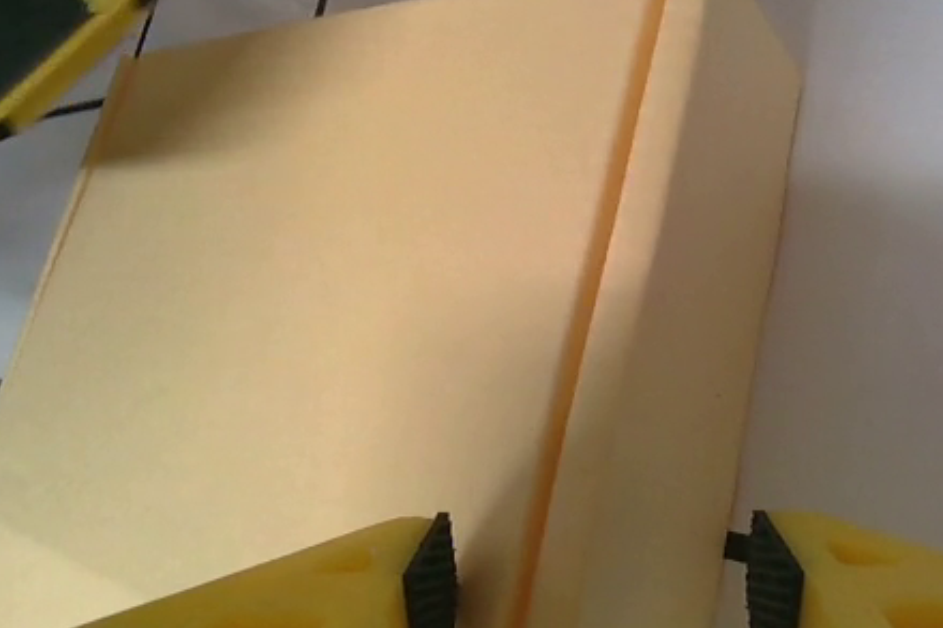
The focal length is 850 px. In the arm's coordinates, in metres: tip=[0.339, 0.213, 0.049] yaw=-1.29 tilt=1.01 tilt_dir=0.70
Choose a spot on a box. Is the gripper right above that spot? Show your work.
Box: at (427, 253)
Going straight down, the gripper lands at: (601, 559)
Offset right in the picture ≈ -0.022 m
Offset up in the picture ≈ 0.040 m
Picture right, in the arm's axes = (cos(yaw), sin(yaw)) = (cos(-1.29), sin(-1.29)) = (0.277, -0.961)
Picture up, in the arm's axes = (-sin(yaw), cos(yaw)) = (0.961, 0.277)
Move = offset right * picture right + offset up * picture up = -0.022 * (0.277, -0.961) + 0.040 * (0.961, 0.277) = (0.032, 0.032) m
Goal = tip + move = (0.339, 0.213) + (0.032, 0.032) = (0.371, 0.245) m
Length of the move = sqrt(0.032^2 + 0.032^2) = 0.045 m
Lined up (within 0.02 m)? 0.045 >= 0.02, so no
